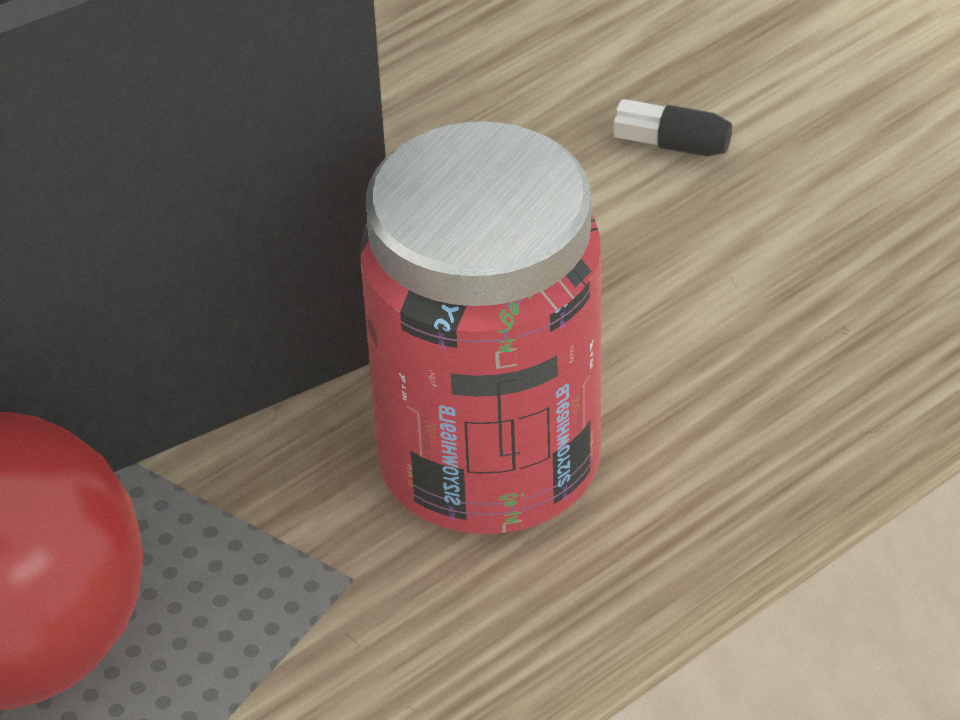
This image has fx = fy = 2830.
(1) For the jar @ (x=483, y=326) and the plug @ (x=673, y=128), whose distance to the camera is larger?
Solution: The plug.
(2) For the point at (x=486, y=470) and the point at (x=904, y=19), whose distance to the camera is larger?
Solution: The point at (x=904, y=19).
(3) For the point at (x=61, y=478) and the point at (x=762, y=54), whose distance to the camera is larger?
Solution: The point at (x=762, y=54).
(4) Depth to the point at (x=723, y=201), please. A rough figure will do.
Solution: 91 centimeters.
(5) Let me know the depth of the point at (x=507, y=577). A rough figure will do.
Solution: 80 centimeters.
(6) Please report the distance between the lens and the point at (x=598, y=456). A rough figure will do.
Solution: 82 centimeters.
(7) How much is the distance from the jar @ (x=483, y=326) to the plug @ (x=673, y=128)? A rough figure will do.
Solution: 19 centimeters.
